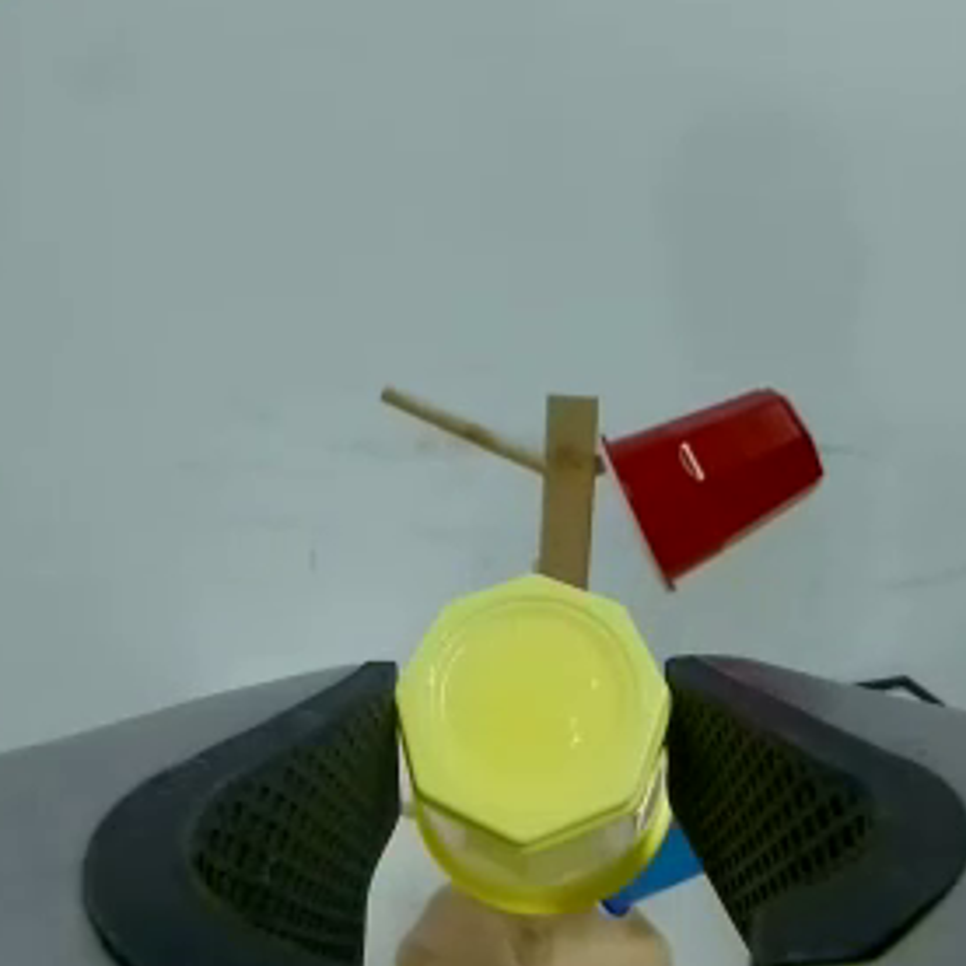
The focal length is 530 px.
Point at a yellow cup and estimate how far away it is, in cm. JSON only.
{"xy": [533, 705], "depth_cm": 8.4}
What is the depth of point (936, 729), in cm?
4.8
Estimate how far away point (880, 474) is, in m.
0.509
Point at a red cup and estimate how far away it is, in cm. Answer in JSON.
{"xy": [705, 474], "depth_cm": 19.1}
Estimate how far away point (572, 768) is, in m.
0.076
